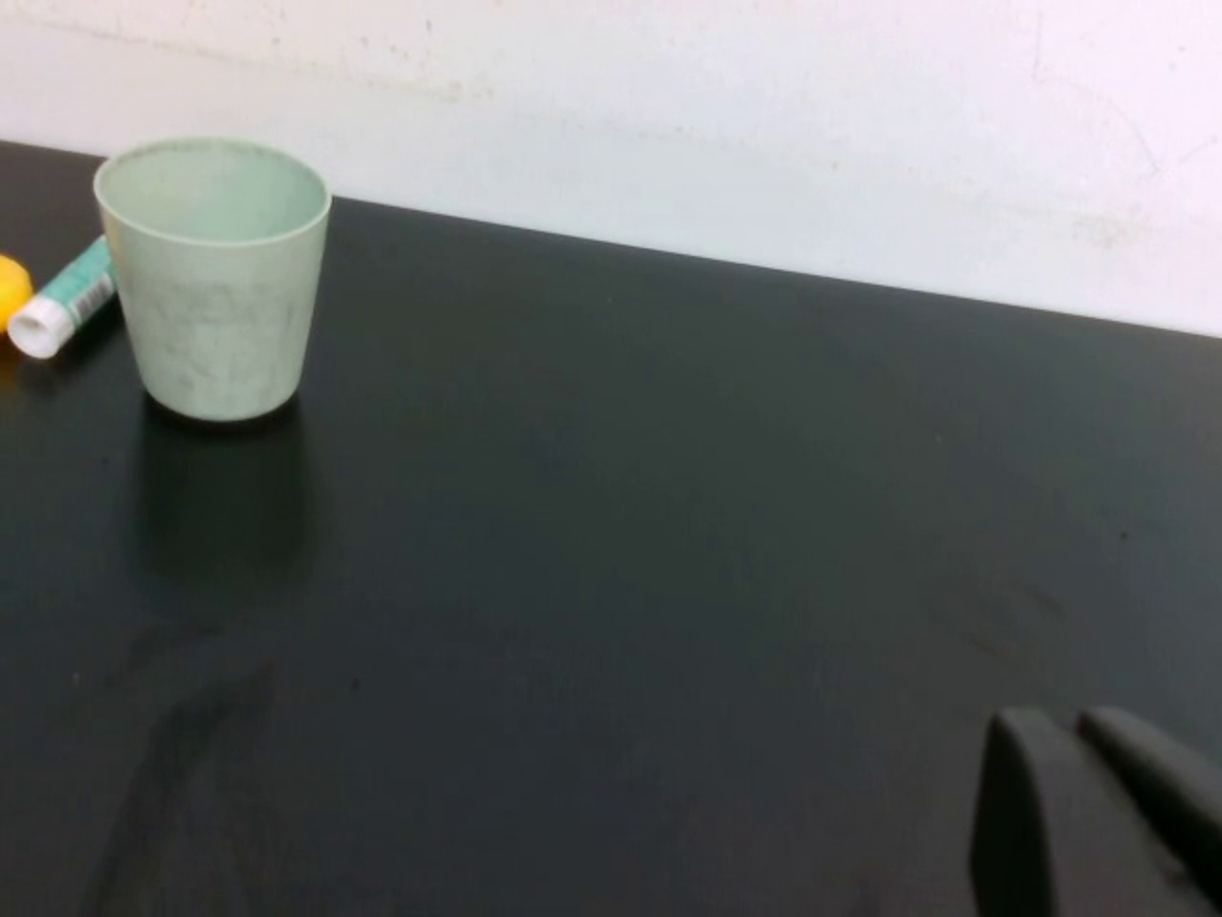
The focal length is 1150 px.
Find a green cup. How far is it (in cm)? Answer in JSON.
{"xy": [214, 224], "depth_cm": 46.6}
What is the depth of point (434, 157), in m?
0.617
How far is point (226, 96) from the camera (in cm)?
59.8
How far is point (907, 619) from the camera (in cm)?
44.6
